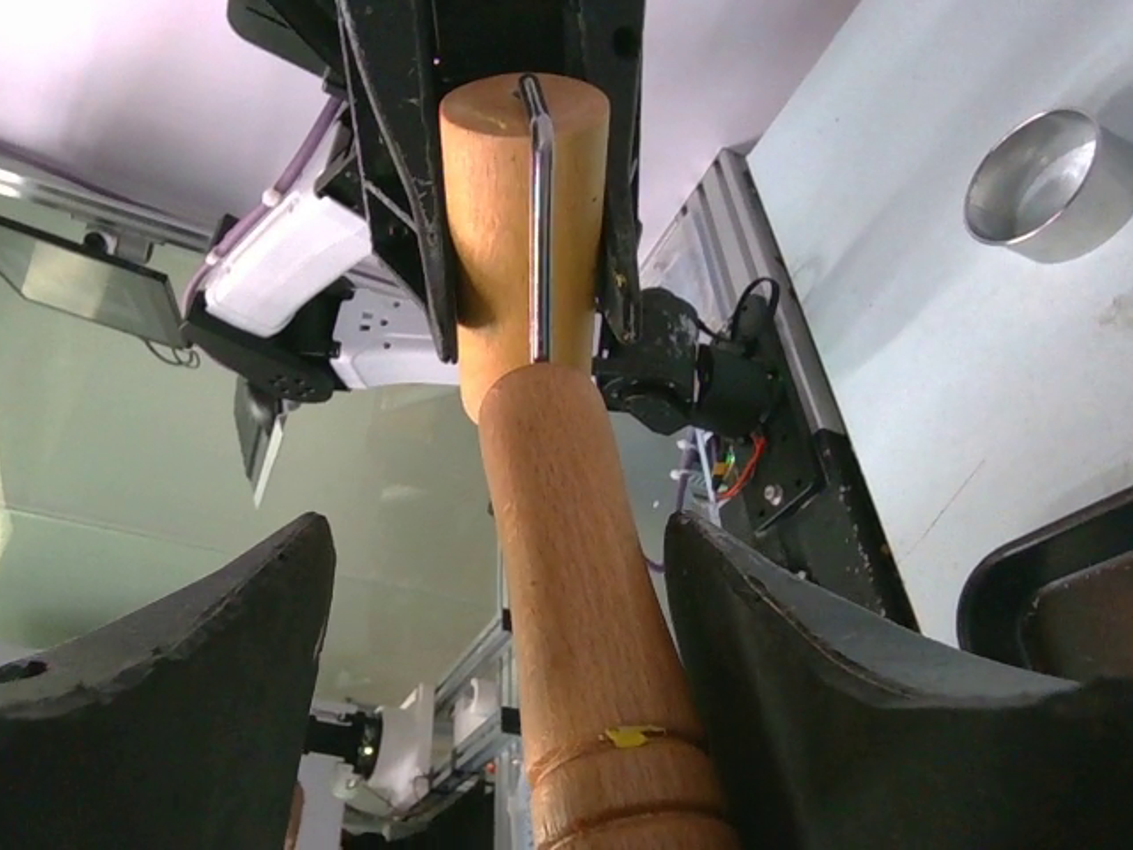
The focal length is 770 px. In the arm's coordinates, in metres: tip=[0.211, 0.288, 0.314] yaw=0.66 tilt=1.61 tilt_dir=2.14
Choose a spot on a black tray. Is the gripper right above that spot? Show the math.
Black tray: at (1105, 597)
Spot straight below the gripper: right of the picture
Error right in the picture ≈ -0.049 m
Error up in the picture ≈ 0.086 m
Picture right, in the arm's axes = (cos(yaw), sin(yaw)) = (cos(0.66), sin(0.66)) = (0.790, 0.613)
Picture up, in the arm's axes = (-sin(yaw), cos(yaw)) = (-0.613, 0.790)
Move = error right · picture right + error up · picture up = -0.049 · (0.790, 0.613) + 0.086 · (-0.613, 0.790) = (-0.091, 0.038) m
Target = tip + move = (0.211, 0.288) + (-0.091, 0.038) = (0.120, 0.326) m
Length of the move = √((-0.091)² + 0.038²) = 0.099 m
Lined up (within 0.02 m)? 0.099 ≥ 0.02, so no
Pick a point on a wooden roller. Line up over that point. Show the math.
Wooden roller: at (611, 730)
Spot straight below the gripper: right of the picture
Error right in the picture ≈ 0.021 m, ignoring height (the point only appears left of the landing spot because of the viewpoint)
Error up in the picture ≈ -0.049 m
Picture right, in the arm's axes = (cos(yaw), sin(yaw)) = (cos(0.66), sin(0.66)) = (0.790, 0.613)
Picture up, in the arm's axes = (-sin(yaw), cos(yaw)) = (-0.613, 0.790)
Move = error right · picture right + error up · picture up = 0.021 · (0.790, 0.613) + (-0.049) · (-0.613, 0.790) = (0.047, -0.026) m
Target = tip + move = (0.211, 0.288) + (0.047, -0.026) = (0.258, 0.262) m
Length of the move = √(0.047² + (-0.026)²) = 0.054 m
Lined up already (within 0.02 m)? 0.054 ≥ 0.02, so no
